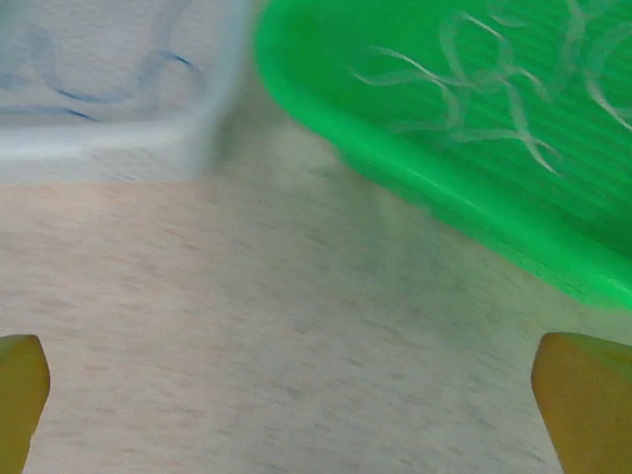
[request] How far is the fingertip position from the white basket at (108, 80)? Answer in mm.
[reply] Estimated at 312 mm.
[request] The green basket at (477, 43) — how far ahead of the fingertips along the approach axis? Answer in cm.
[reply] Around 27.5 cm to go.
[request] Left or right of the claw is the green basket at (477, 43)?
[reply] Looks like right.
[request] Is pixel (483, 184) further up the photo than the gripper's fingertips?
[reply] Yes.
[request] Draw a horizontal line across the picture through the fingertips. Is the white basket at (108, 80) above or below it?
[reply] In the picture, the white basket at (108, 80) is above the fingertips.
